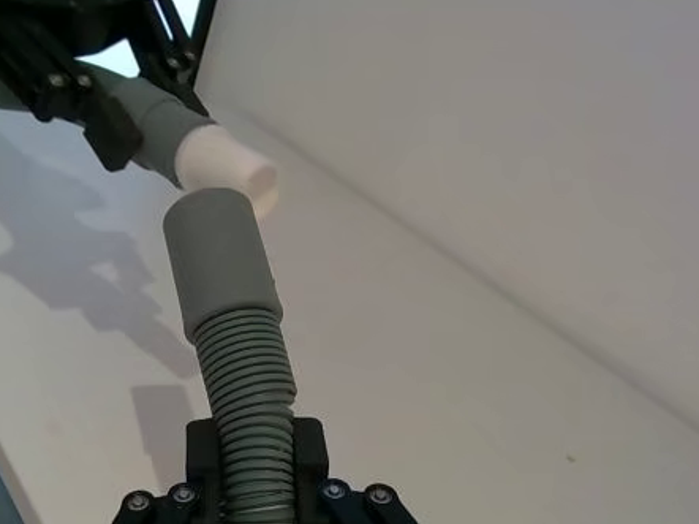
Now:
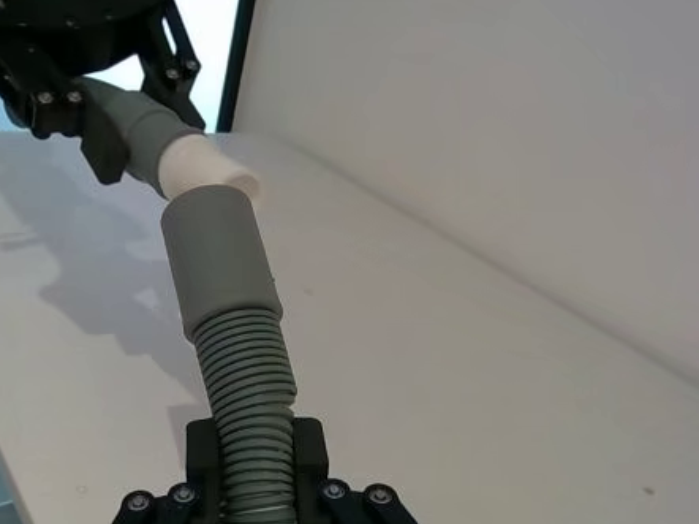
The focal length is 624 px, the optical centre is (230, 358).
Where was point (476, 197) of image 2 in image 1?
[425, 192]
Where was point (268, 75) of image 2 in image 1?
[229, 48]
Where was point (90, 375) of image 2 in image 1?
[51, 348]
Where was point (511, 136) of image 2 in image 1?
[462, 137]
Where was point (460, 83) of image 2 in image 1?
[419, 79]
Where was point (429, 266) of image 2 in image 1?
[378, 257]
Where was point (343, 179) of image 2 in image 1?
[299, 162]
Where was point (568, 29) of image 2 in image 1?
[523, 40]
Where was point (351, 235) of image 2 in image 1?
[306, 220]
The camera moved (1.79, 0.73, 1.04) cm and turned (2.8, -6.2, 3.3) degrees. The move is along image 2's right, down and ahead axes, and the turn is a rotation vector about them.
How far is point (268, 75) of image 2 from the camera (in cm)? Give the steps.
Same point in image 1: (229, 48)
Lens distortion: small
Without the rotation = (229, 48) rotated by (-2.8, 6.2, -3.3) degrees = (279, 83)
Shift in x = 279 − 268 = 11 px
Pixels from centre = 279 − 230 = 49 px
Depth = (focal length × move right − pixels from centre × move ahead) ÷ shift = (624 × 1.79 − 49 × 1.04) ÷ 11 = (1116.96 − 50.96) ÷ 11 = 1066 ÷ 11 = 96.9 cm
